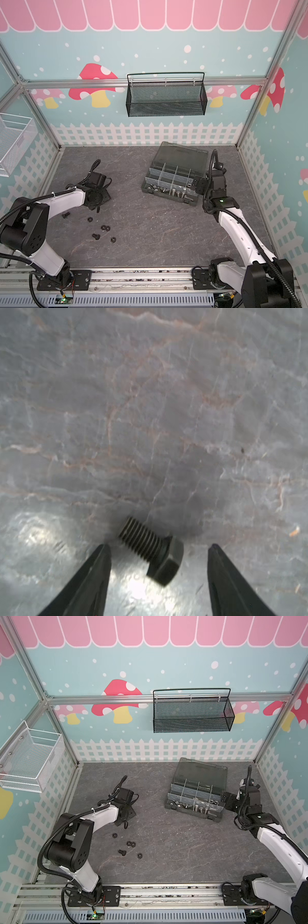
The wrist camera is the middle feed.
### I need the distance between the fingertips and the hex-head screw near [151, 551].
0.9 centimetres.

